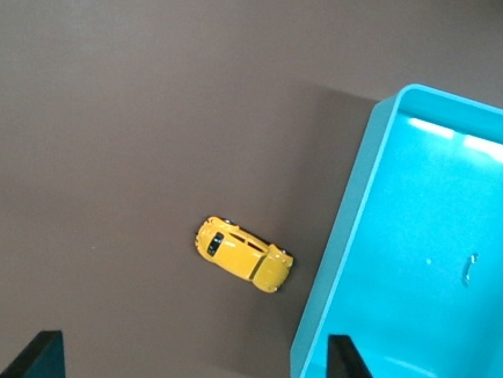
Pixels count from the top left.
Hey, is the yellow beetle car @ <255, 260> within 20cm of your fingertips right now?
No.

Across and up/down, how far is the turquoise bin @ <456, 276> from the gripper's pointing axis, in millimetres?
right 262; down 82

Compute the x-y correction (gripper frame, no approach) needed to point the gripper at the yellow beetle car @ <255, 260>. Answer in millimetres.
right 41; down 56

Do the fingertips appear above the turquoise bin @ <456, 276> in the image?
No.

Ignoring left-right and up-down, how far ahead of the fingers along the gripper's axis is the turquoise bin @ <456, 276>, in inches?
12.3

